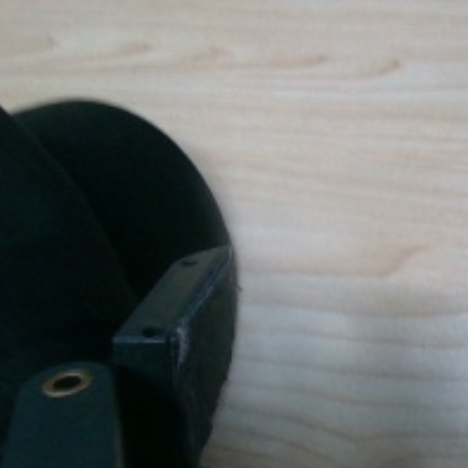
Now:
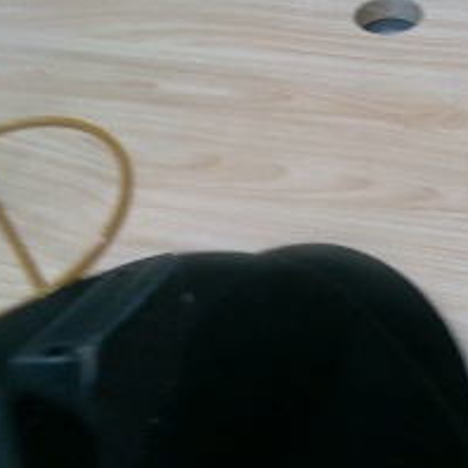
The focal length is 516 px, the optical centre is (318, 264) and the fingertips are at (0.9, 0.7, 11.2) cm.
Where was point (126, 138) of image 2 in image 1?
out of view
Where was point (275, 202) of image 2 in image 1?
[38, 73]
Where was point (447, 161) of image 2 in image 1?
[240, 20]
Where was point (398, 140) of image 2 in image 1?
[188, 4]
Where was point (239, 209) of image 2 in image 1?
out of view
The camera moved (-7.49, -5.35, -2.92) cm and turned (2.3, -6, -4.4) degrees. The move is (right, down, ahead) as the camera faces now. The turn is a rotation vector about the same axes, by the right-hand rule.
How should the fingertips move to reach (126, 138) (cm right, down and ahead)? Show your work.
In image 1: out of view, so can't triangulate
Depth ≈ 32.7 cm
Right of the camera = (x - centre x) × depth / focal length = (126 - 318) × 32.7 / 516 = -12.2 cm
Down from the camera = (y - centre y) × depth / focal length = (138 - 264) × 32.7 / 516 = -8.0 cm
Offset = (right, down, depth) - fingertips = (-12.2, -8.0, 32.7) - (0.9, 0.7, 11.2) = (-13.1, -8.7, 21.5) cm
Between the fingers? no
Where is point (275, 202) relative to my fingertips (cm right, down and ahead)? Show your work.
In image 1: (38, 73)
Lens distortion: small
Corrected for the turn = (38, 73) rotated by (-2.3, 6, 4.4) degrees = (121, 87)
Parallax in x = 121 - 275 = -154 px
Pixels from centre = 121 - 318 = -197 px
Depth = (focal length × move right - pixels from centre × move ahead) / parallax = (516 × (-7.49) - (-197) × (-2.92)) / (-154) = (-3864.84 - 575.24) / (-154) = -4440.08 / (-154) = 28.8 cm
Right of the camera = (x - centre x) × depth / focal length = (275 - 318) × 28.8 / 516 = -2.4 cm
Down from the camera = (y - centre y) × depth / focal length = (202 - 264) × 28.8 / 516 = -3.5 cm
Offset = (right, down, depth) - fingertips = (-2.4, -3.5, 28.8) - (0.9, 0.7, 11.2) = (-3.3, -4.2, 17.6) cm
Between the fingers? no
